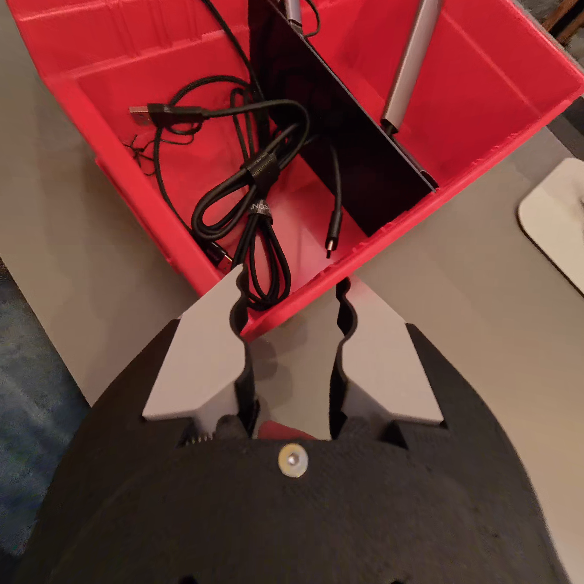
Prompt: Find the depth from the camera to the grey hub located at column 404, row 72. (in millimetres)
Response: Close to 183 mm.

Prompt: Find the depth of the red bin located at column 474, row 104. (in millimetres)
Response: Close to 212 mm.

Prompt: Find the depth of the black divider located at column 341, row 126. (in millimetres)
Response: Close to 176 mm.

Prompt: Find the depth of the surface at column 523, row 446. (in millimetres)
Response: Close to 202 mm.

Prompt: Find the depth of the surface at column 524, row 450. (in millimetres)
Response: Close to 201 mm.

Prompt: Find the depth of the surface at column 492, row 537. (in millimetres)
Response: Close to 41 mm.

